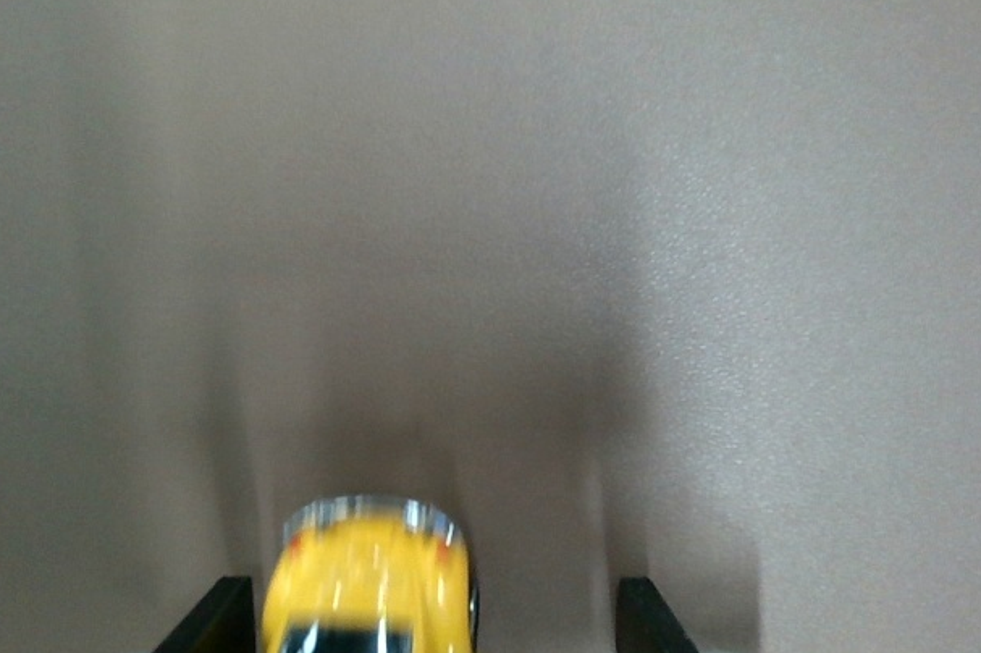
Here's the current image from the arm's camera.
Operator check: the car left or right of TCP? Answer: Left
What distance is the car from the camera at? Use centimetres. Answer: 11.9 cm
